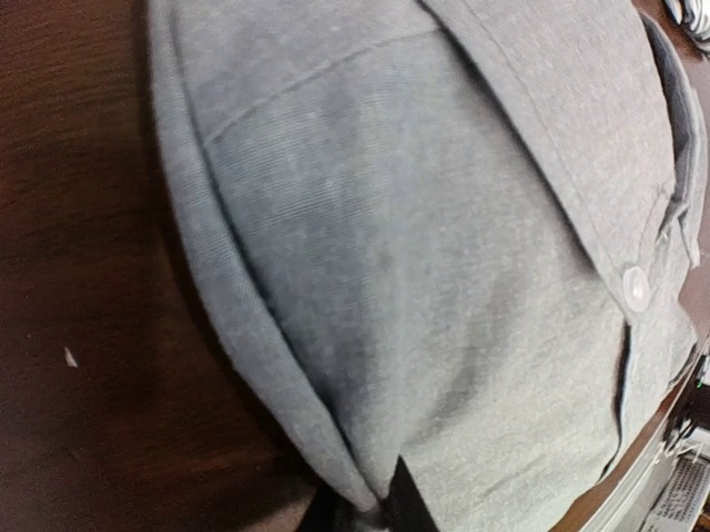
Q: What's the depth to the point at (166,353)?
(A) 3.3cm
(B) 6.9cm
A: B
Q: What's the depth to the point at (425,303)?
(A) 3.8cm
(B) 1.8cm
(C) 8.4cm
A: C
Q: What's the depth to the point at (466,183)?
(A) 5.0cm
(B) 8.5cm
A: B
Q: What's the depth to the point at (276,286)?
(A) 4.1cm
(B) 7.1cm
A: B
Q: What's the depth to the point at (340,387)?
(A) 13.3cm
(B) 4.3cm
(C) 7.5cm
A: C
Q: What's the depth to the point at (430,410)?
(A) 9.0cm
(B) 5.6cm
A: A
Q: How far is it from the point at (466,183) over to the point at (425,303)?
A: 3.0cm
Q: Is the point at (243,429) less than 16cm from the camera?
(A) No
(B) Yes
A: B
